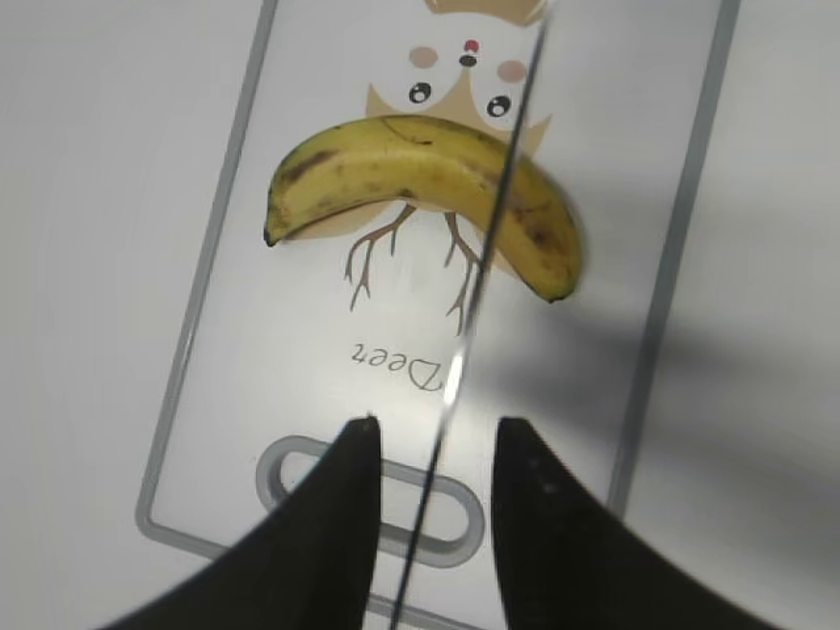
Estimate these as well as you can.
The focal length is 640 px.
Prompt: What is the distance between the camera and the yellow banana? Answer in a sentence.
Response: In camera coordinates, the yellow banana has a depth of 10.4 inches.

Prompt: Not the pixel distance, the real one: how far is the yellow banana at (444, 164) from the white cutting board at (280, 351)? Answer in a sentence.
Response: In the real scene, the yellow banana at (444, 164) and the white cutting board at (280, 351) are separated by 4.7 inches, point to point.

